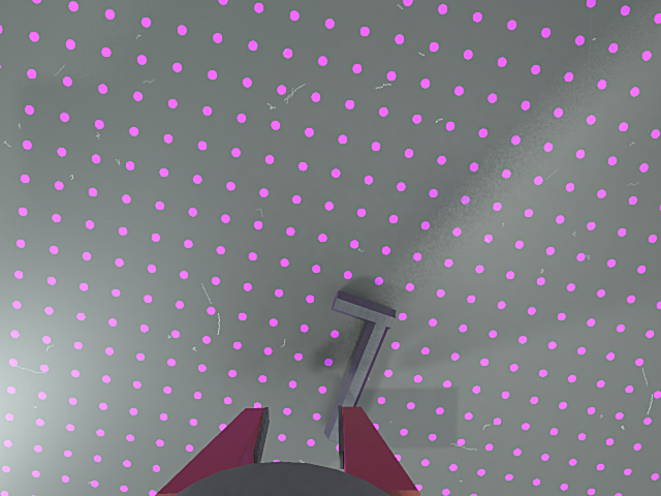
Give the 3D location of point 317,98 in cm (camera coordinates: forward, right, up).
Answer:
(14.1, -0.4, 4.6)

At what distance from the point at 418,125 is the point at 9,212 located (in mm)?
134

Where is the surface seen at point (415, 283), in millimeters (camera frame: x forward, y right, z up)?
(153, 29, -12)

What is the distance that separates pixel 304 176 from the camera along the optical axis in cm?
14.5

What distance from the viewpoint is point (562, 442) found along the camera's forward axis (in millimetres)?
167

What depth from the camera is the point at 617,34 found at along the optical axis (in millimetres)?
138

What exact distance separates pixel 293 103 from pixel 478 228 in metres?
0.072

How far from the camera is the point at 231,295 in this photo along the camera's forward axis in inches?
6.04

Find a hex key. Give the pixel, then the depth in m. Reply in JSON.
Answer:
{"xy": [364, 352], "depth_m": 0.152}

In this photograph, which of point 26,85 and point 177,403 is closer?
point 26,85

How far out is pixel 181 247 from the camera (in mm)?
150

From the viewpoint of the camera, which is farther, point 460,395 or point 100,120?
point 460,395

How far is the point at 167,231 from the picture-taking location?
149mm

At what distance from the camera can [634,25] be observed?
13.7 cm

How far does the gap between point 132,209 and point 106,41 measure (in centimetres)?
5.1

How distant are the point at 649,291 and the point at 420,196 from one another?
86 mm

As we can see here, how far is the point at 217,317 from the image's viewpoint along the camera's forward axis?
155 mm
